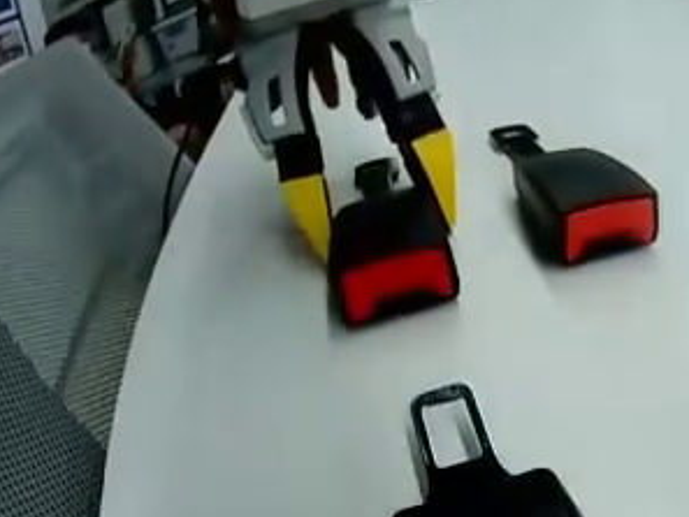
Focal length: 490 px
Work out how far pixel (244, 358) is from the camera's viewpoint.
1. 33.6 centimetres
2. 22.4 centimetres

2

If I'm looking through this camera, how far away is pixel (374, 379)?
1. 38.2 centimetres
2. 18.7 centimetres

2

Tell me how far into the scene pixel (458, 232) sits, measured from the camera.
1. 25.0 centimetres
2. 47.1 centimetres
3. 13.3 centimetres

1

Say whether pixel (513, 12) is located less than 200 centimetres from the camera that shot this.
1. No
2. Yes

2

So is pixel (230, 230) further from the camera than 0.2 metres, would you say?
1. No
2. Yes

2

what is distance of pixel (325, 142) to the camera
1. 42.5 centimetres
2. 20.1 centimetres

1

